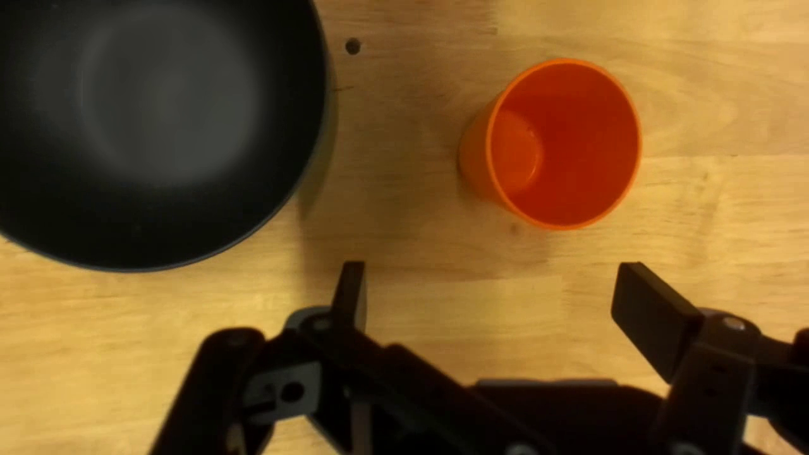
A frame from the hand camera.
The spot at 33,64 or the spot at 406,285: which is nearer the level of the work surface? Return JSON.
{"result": "spot at 406,285"}

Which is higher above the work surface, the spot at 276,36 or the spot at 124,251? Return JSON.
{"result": "spot at 124,251"}

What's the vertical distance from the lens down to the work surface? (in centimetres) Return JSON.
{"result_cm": 29.1}

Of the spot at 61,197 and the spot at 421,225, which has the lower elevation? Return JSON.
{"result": "spot at 421,225"}

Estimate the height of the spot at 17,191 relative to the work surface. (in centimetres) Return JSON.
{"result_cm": 4.2}

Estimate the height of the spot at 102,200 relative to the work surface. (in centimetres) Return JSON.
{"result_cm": 1.7}

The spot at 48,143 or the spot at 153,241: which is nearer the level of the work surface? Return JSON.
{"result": "spot at 48,143"}

